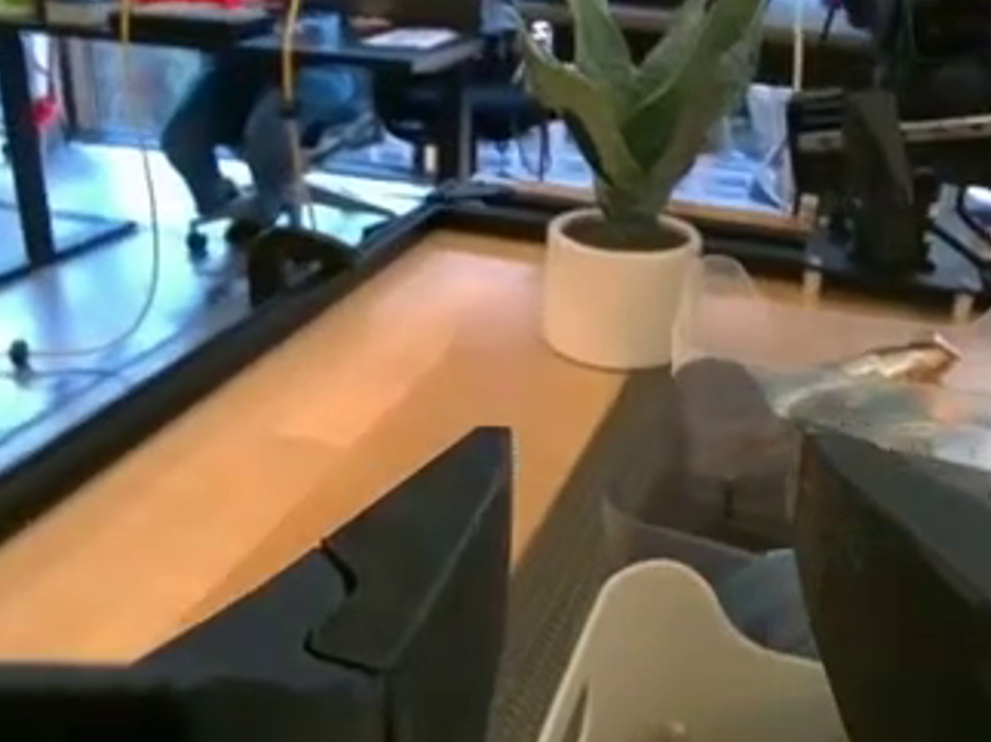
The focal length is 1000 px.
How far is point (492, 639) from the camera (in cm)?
9.4
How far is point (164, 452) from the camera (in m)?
0.496
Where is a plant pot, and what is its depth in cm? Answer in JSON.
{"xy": [615, 289], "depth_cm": 58.9}
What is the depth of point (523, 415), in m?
0.553
